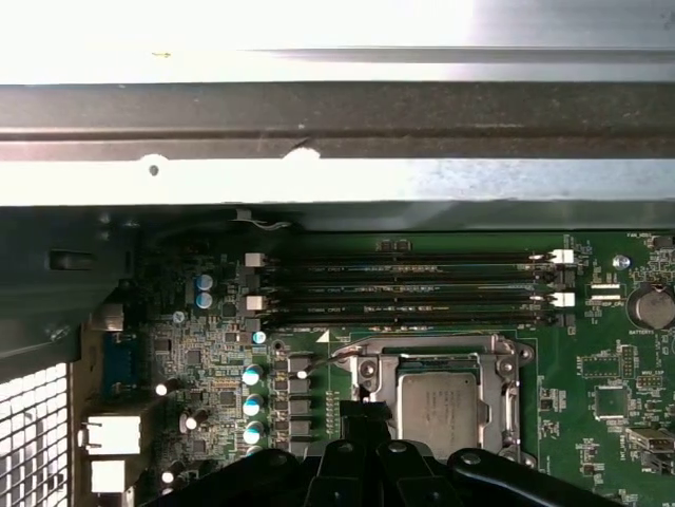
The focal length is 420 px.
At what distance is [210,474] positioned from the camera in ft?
0.313

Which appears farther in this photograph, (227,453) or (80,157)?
(227,453)

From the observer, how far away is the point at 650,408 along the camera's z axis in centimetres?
21.4

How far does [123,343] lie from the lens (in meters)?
0.206

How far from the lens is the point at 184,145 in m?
0.064

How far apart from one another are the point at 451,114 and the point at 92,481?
0.683ft

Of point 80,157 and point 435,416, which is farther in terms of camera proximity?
point 435,416

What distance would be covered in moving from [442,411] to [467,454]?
0.102 meters

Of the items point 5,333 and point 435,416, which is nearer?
point 5,333

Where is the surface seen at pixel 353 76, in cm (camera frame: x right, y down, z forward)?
(0.9, -10.3, 23.5)

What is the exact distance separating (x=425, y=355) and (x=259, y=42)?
0.637ft

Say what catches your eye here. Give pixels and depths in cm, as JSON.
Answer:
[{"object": "chip", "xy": [435, 410], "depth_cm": 20.4}]

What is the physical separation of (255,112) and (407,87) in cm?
2.4

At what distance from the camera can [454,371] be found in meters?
0.207

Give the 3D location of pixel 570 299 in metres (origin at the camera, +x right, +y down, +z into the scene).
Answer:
(0.110, 0.019, 0.196)

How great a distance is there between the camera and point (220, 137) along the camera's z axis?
0.064 m

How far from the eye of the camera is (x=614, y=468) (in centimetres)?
21.3

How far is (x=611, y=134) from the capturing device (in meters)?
0.065
